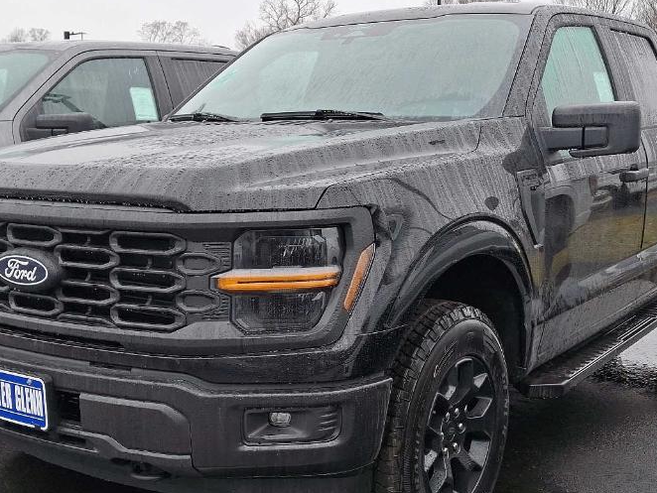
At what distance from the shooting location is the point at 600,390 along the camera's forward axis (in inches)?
216

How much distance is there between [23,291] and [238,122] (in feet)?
4.35

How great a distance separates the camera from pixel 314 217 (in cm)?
275

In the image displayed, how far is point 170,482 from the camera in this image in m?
2.89

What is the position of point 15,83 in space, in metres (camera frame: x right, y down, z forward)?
(-1.88, -0.98, 5.72)

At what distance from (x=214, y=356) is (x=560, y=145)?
5.87ft

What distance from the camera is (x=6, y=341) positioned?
122 inches

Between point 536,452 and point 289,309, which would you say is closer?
point 289,309

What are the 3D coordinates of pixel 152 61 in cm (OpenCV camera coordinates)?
(-119, -125, 647)

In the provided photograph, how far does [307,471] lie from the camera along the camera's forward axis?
2793 millimetres

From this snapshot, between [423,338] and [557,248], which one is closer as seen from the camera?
[423,338]

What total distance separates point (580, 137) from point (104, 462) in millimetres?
2164

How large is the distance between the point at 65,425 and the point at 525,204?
1.86m

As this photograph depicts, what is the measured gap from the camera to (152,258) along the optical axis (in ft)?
9.23

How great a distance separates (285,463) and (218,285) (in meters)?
0.56

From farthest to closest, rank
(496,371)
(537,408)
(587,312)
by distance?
(537,408) > (587,312) > (496,371)

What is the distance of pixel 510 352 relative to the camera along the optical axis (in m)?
3.77

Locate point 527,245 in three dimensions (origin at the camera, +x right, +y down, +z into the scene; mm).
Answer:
(750, -3, 3632)

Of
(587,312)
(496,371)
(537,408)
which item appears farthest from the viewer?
(537,408)

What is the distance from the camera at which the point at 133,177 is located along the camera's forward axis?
287 cm

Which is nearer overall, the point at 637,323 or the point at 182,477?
the point at 182,477

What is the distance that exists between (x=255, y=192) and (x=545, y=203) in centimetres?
146

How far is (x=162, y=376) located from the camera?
109 inches
